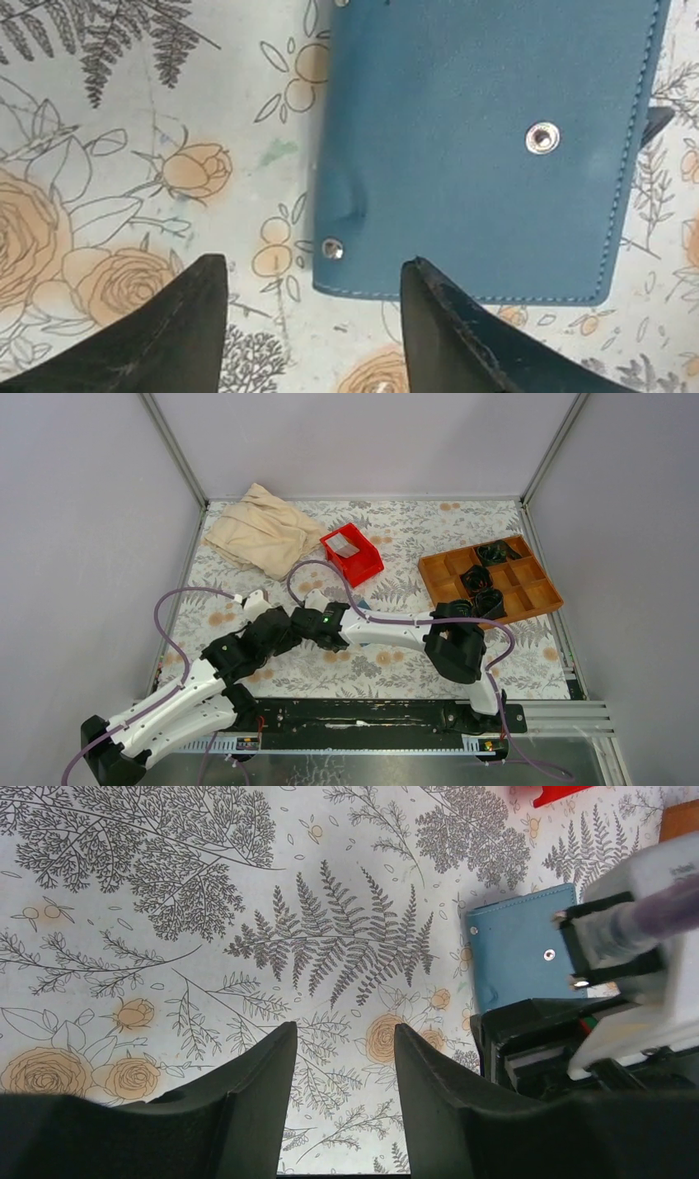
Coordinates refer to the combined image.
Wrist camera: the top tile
Prompt: how far left or right do the fingers have to go to be in line with the card holder seen at [492, 121]
(in m) Leave out the unit. Use signs: + is right.
Response: +0.047

Prompt: How far does the TCP still need to travel forward to reach the level of the card holder seen at [492, 121]? (in m) Leave out the unit.
Response: 0.049

